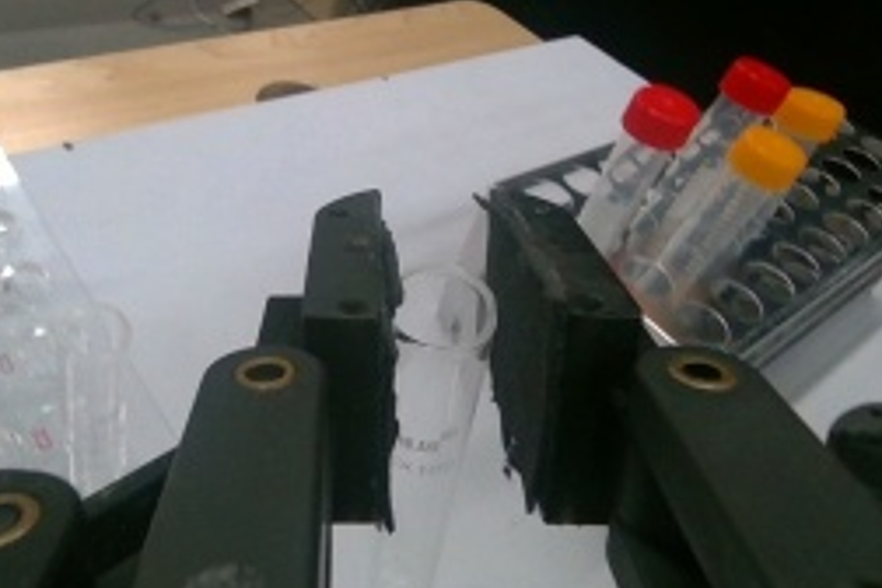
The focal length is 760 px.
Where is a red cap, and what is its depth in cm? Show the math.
Location: (663, 113)
Opposite edges: (631, 101), (690, 130)
Apparent span = √((690 - 631)² + (130 - 101)²) = 66 px
Real span ≈ 2.0 cm
Distance from the camera = focal length · real span / apparent span = 760 · 2.0 / 66 = 23.0 cm
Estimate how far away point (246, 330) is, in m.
0.304
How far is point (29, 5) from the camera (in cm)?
178.9
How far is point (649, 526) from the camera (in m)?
0.075
